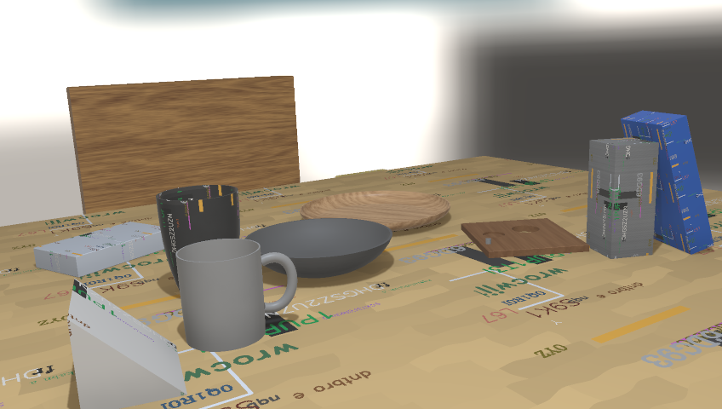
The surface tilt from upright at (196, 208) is 0 degrees.
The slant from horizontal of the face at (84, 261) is 90 degrees.
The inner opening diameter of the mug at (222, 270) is 7.5 cm.
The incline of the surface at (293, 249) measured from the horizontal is 31 degrees.
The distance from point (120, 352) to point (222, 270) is 11.5 cm.
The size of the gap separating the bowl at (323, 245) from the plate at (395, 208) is 3.8 cm.
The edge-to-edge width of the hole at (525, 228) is 3.8 cm.
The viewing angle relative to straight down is 77 degrees.
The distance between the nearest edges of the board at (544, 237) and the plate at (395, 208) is 3.1 cm.
